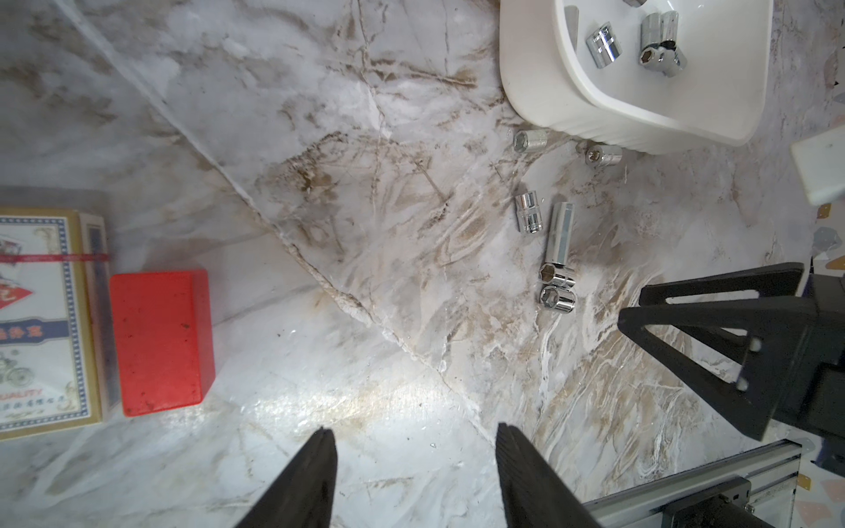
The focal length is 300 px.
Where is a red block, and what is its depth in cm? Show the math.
Position in the image: (160, 343)
Endpoints: (157, 272), (171, 409)
Size in the image = √((171 − 157)² + (409 − 272)²) = 138 px
Actual size ≈ 5.6 cm
Depth = focal length × actual size ÷ size in the image = 300 × 5.6 ÷ 138 = 12.2 cm
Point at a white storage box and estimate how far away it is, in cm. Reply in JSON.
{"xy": [538, 69], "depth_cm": 18.0}
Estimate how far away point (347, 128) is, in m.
0.180
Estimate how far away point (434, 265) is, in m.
0.209
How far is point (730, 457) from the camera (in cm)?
40.7
